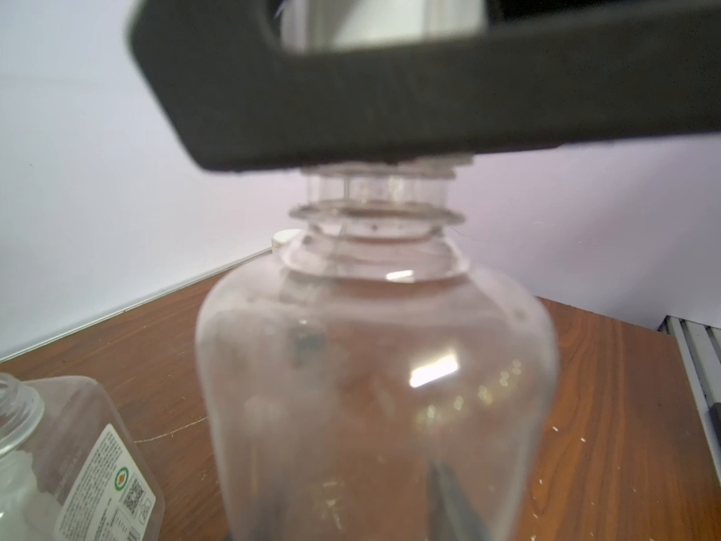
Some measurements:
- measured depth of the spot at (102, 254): 44.2 centimeters
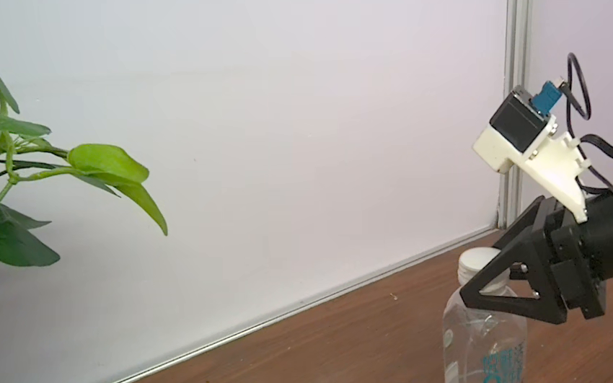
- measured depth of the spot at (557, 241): 28.0 centimeters
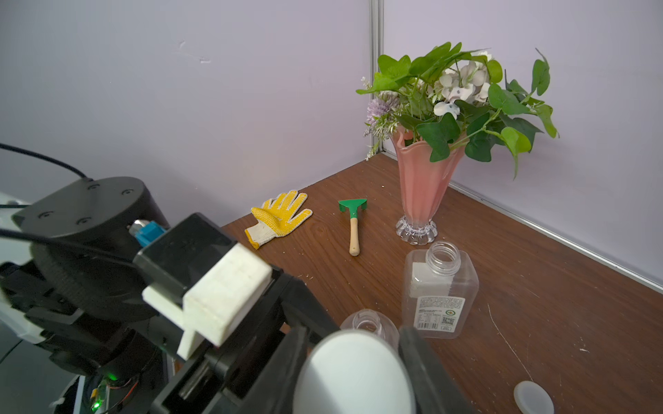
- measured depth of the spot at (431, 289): 30.2 centimeters
